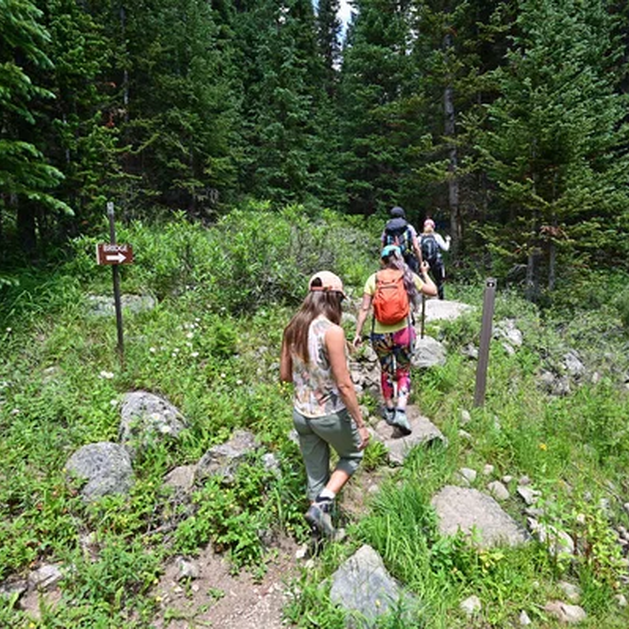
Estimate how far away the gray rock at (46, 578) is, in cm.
291.4
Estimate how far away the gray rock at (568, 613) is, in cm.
295.9
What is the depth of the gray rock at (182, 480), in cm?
371.0
